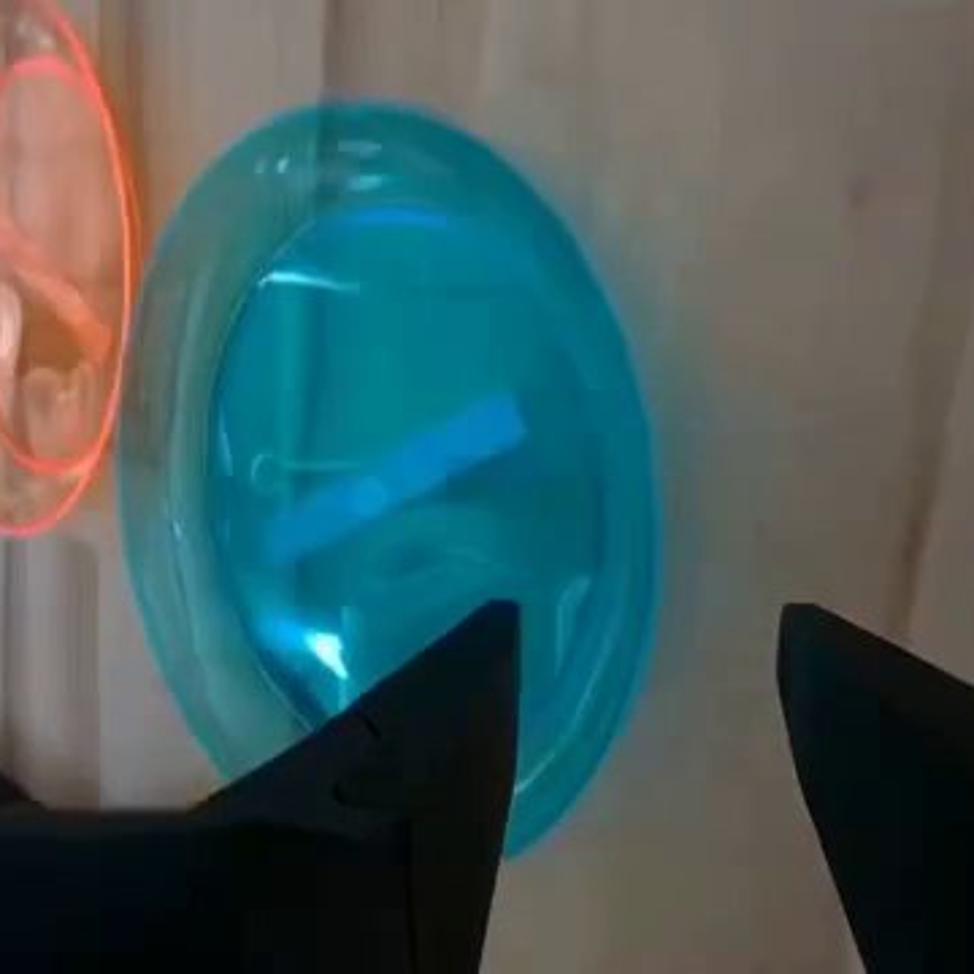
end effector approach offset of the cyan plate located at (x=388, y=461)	9 cm.
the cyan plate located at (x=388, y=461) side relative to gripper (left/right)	Left.
